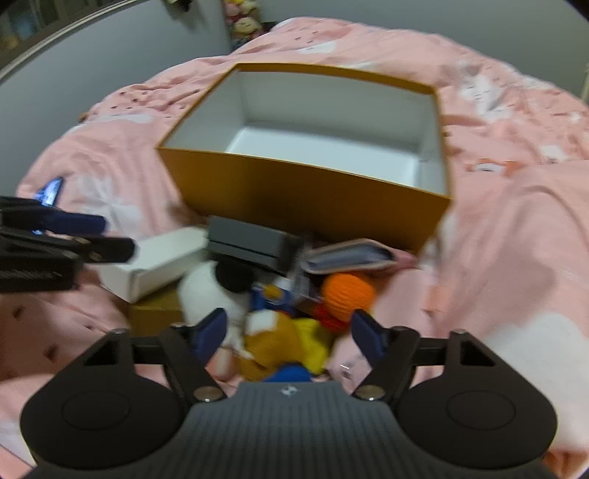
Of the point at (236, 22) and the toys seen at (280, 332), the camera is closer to the toys seen at (280, 332).
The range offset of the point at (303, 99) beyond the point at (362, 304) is 18 cm.
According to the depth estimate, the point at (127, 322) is 22 cm from the camera.
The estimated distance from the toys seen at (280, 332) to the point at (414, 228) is 15 cm.
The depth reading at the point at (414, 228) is 24 cm.
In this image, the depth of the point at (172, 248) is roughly 25 cm.
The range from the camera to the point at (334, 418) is 5 cm.
